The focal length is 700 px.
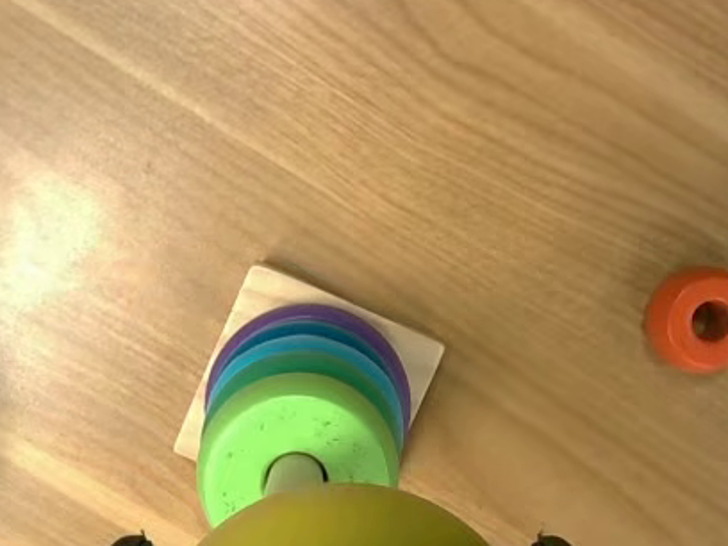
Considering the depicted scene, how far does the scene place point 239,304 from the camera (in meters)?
0.270

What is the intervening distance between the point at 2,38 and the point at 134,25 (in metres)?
0.053

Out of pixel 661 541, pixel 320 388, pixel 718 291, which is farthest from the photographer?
pixel 661 541

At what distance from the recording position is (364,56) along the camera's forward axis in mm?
287

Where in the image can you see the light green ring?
[264, 420]

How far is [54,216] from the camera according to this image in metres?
0.282

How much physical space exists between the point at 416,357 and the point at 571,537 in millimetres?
114

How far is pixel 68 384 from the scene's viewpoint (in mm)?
285

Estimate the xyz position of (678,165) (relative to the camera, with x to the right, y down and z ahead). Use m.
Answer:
(0.132, -0.045, 0.298)

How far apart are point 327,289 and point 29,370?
5.12 inches

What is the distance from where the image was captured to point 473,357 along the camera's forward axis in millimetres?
296

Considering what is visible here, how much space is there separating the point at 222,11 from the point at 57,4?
65 millimetres

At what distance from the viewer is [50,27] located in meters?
0.279

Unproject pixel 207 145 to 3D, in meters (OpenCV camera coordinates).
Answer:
(-0.064, -0.052, 0.285)

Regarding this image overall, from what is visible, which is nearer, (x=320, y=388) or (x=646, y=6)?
(x=320, y=388)

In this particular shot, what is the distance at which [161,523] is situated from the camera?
0.954 feet

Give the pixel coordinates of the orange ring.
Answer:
(702, 320)

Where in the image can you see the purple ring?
(384, 348)

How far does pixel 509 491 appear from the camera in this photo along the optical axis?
0.985 ft

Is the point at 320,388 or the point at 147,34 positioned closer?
the point at 320,388
